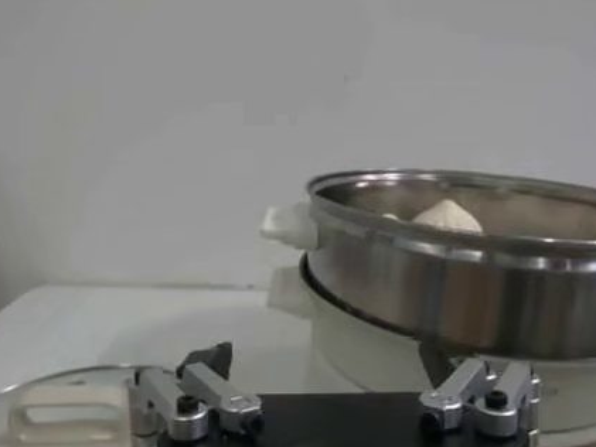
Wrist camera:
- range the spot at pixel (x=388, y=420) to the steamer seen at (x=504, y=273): 13cm.
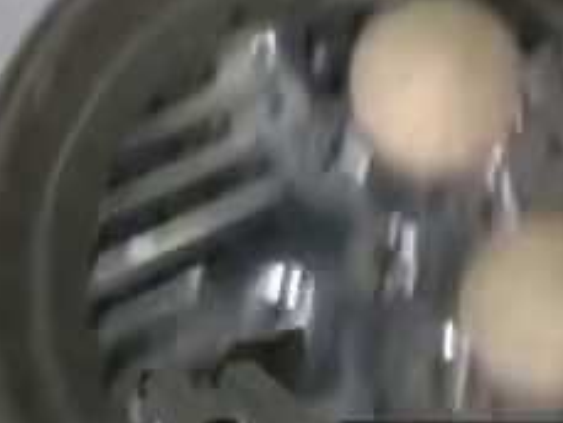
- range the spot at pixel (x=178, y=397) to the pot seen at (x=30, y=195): 17cm.
